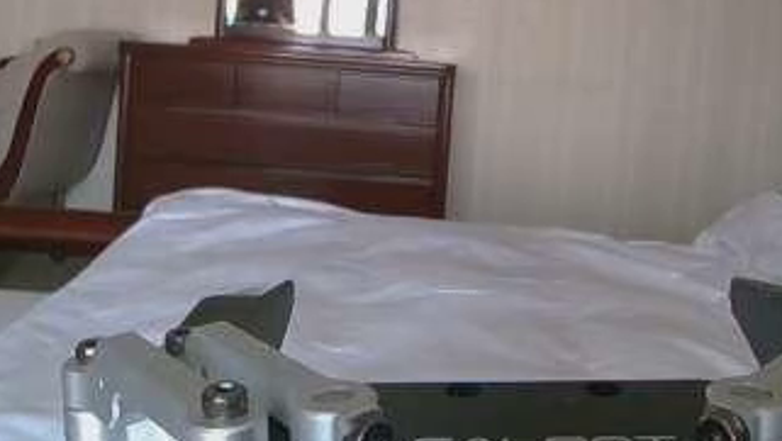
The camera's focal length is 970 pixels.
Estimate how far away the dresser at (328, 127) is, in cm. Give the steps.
True size ≈ 111.6 cm
Opposite edges: (121, 124), (450, 129)
Size in pixels = √((450 - 121)² + (129 - 124)²) = 329 px
Depth = focal length · true size / size in pixels = 970 · 111.6 / 329 = 329.0 cm
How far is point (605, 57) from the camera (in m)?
3.775
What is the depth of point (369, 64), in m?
3.284
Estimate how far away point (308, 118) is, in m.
3.278
